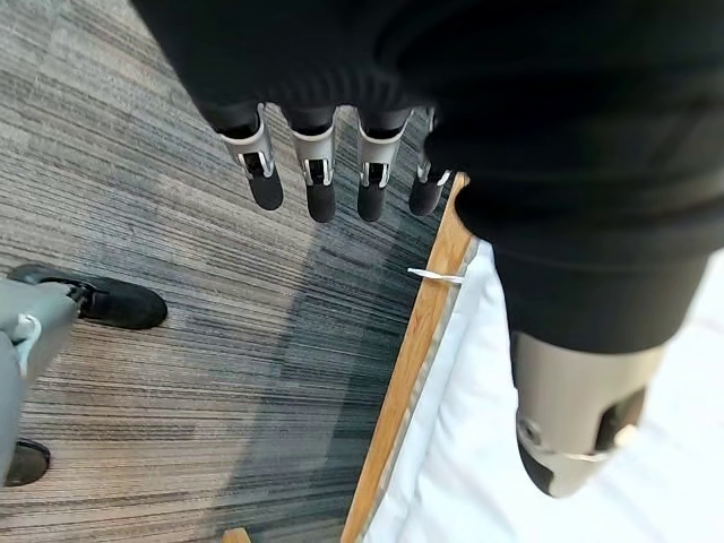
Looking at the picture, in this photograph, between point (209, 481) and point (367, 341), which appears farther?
point (367, 341)

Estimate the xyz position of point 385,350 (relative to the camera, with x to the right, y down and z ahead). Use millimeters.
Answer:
(37, 140, 850)

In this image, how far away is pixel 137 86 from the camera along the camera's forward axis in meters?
0.529

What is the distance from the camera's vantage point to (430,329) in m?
0.443

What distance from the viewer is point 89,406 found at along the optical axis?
558 millimetres

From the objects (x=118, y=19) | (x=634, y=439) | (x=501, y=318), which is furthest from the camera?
(x=118, y=19)

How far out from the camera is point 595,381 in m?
0.066

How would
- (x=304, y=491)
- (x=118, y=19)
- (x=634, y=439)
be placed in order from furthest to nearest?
1. (x=304, y=491)
2. (x=118, y=19)
3. (x=634, y=439)

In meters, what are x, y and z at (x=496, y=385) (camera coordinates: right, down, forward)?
(0.122, 0.090, 0.342)

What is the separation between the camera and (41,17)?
46.3 centimetres

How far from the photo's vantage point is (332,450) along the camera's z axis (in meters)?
0.812

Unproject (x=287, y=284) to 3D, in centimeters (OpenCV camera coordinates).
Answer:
(-16.2, -1.4, 69.8)

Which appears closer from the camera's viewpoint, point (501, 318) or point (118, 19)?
point (501, 318)

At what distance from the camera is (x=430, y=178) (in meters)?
0.151

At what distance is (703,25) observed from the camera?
0.121ft

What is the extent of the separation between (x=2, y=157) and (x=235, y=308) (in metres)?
0.370

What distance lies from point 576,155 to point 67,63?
0.692 meters

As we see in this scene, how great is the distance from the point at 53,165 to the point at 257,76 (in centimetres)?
61.3

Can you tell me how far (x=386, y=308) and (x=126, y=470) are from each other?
57.0 centimetres

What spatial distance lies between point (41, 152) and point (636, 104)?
0.678 m

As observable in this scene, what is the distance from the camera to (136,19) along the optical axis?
1.691ft

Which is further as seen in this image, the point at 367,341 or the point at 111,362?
the point at 367,341

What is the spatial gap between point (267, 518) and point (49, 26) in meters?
0.913
